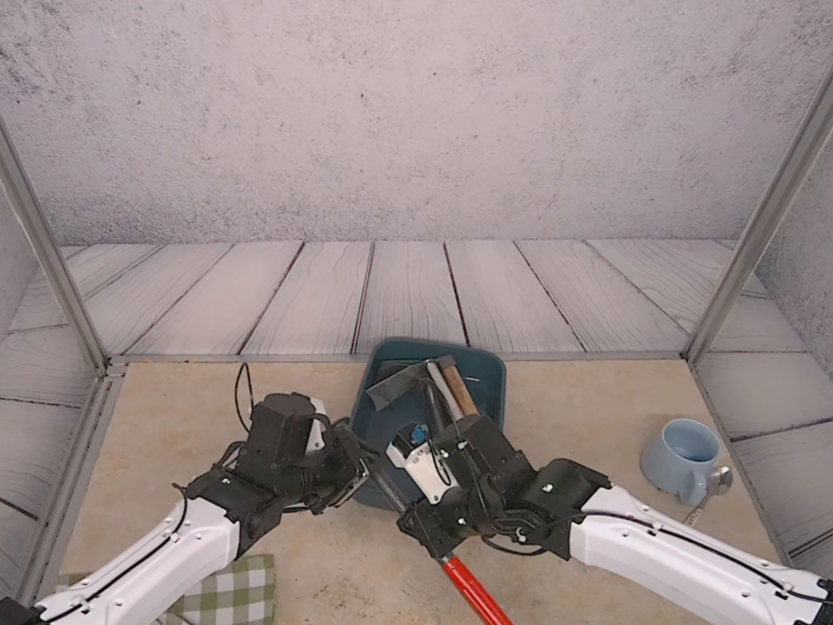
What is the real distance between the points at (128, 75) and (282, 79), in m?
0.213
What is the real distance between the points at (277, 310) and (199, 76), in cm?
42.4
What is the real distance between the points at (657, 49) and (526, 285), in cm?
40.9
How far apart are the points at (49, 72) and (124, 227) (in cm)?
25.0
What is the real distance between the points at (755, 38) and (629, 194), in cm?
24.7
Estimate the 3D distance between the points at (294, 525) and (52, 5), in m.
0.786
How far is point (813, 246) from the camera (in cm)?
93.9
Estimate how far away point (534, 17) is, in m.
0.821
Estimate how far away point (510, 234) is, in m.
1.075
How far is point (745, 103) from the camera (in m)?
0.904
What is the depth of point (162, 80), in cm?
87.8
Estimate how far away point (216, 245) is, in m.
1.084
